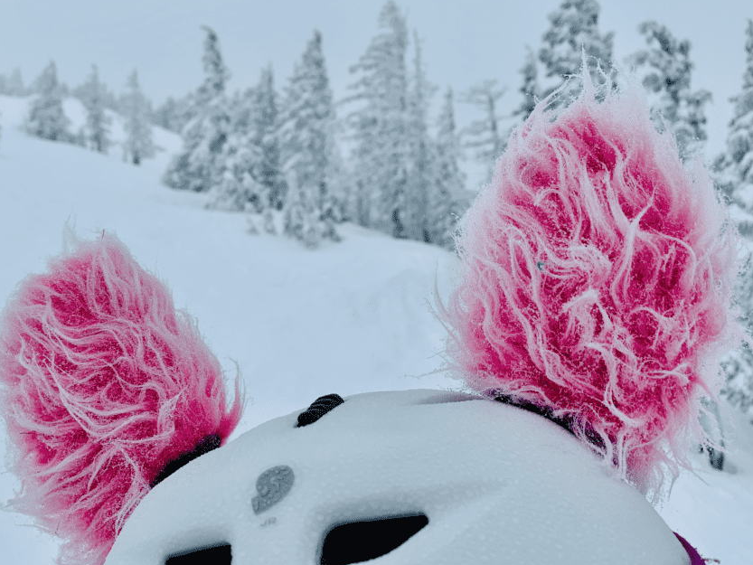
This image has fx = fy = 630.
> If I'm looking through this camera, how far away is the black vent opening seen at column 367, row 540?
About 0.216 metres
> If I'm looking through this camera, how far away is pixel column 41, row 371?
About 0.245 metres
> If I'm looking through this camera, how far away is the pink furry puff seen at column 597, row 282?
About 0.223 metres
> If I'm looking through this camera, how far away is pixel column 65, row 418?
About 0.245 metres
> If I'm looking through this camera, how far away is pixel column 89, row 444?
About 0.244 metres
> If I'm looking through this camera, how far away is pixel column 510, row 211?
About 0.232 metres
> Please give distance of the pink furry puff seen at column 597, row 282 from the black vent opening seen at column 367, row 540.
About 0.120 metres
